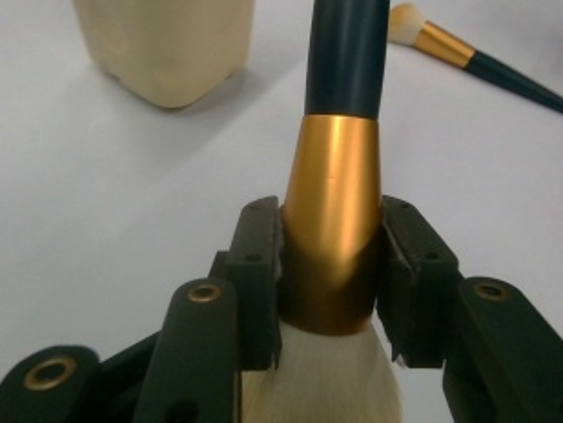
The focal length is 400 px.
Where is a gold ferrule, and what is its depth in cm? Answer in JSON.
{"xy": [332, 208], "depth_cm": 7.5}
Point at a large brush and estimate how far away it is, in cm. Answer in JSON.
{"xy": [332, 385], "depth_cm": 7.7}
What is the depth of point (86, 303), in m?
0.170
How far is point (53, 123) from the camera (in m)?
0.221
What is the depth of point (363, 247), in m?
0.076
